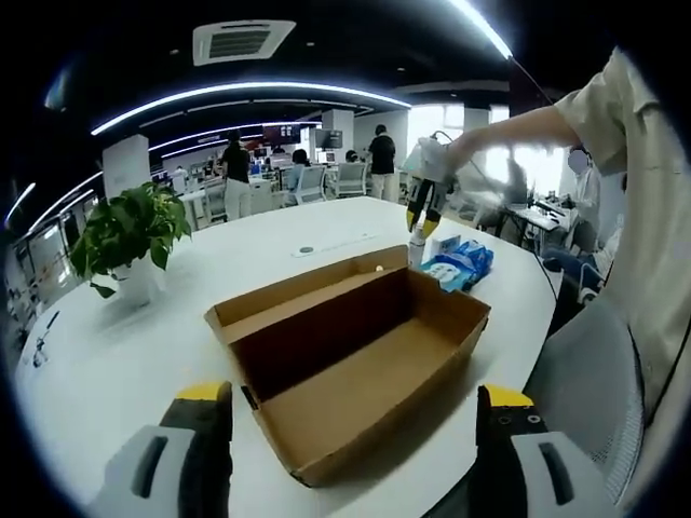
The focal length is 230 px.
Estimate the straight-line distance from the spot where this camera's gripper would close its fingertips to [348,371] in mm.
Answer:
181

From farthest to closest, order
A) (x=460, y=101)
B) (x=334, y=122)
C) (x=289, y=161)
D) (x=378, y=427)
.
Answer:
1. (x=334, y=122)
2. (x=460, y=101)
3. (x=289, y=161)
4. (x=378, y=427)

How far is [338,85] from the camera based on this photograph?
10.072ft

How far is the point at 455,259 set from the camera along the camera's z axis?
1.631 feet

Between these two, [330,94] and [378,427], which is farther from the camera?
[330,94]

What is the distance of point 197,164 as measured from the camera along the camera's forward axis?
4.255 m

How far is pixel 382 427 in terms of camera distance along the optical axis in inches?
6.65

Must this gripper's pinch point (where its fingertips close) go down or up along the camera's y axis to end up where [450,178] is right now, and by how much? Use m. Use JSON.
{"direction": "up", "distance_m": 0.235}

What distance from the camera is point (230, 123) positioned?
421.0 centimetres

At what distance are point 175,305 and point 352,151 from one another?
319.9 cm

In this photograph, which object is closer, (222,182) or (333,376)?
(333,376)

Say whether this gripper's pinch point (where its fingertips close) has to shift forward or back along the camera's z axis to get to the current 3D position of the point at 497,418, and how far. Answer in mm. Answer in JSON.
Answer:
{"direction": "back", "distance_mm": 57}

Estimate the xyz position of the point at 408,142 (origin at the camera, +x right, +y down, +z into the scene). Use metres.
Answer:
(1.237, -3.262, 4.548)

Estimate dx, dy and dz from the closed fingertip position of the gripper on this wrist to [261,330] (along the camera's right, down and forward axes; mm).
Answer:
(-103, 5, 111)

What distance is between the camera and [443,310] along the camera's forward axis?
32.8 centimetres

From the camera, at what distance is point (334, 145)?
3327 millimetres

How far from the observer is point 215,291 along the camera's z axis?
450 millimetres

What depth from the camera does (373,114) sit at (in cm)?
489.7

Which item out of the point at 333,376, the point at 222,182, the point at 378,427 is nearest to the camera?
the point at 378,427

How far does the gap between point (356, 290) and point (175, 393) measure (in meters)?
0.317

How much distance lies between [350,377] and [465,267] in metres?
0.364

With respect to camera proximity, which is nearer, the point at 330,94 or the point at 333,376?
the point at 333,376

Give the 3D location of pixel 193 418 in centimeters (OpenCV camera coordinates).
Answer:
(-6.4, 5.4, 6.0)

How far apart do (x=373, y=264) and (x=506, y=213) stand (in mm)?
860

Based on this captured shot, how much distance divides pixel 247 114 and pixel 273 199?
12.292 ft

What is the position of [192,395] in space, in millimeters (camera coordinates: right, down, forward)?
(-76, 53, 75)

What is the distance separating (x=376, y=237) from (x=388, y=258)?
33.0 cm
